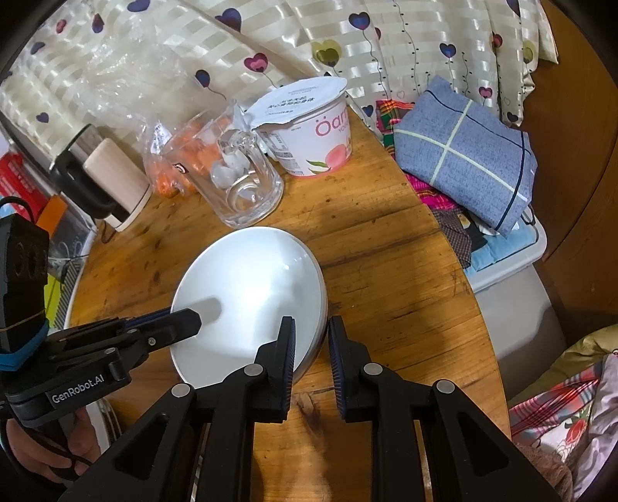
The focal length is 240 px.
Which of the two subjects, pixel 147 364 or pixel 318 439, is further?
pixel 147 364

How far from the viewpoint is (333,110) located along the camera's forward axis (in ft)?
0.610

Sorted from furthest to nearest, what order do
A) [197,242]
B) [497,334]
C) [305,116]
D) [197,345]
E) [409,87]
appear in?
[497,334]
[409,87]
[197,242]
[305,116]
[197,345]

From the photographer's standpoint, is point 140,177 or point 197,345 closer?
point 197,345

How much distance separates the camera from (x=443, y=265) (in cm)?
15.9

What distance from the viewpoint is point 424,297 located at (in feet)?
0.504

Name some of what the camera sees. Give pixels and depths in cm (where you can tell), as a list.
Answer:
- yogurt tub (313, 127): 19.1 cm
- folded blue cloth (464, 154): 36.4 cm
- clear glass mug (240, 178)
- white bowl (246, 293): 17.4 cm

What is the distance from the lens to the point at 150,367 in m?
0.206

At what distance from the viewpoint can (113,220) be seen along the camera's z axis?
379 millimetres

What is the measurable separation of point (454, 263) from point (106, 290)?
1.704ft

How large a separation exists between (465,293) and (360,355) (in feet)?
0.354

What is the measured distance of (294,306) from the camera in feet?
0.506

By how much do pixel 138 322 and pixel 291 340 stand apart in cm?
11.7

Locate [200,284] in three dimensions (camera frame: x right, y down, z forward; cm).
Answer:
(-8.1, 1.6, 16.4)

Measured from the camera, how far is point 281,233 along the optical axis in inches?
5.81

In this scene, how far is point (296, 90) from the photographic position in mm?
220

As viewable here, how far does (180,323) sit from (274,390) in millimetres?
95

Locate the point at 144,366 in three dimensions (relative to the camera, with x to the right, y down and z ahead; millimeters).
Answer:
(-192, 122, 209)
